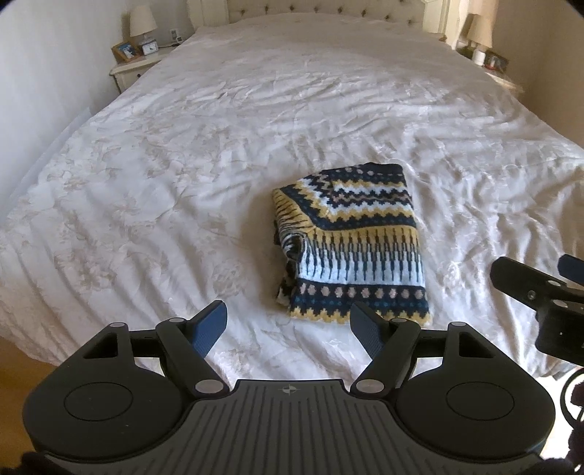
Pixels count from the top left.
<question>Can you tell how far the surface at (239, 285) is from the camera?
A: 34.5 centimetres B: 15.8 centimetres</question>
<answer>A</answer>
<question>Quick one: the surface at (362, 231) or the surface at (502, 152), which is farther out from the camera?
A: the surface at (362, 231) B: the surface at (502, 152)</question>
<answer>B</answer>
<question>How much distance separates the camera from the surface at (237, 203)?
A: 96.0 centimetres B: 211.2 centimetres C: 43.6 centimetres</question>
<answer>C</answer>
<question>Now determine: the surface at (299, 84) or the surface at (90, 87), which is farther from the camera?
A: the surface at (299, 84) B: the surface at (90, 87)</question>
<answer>B</answer>
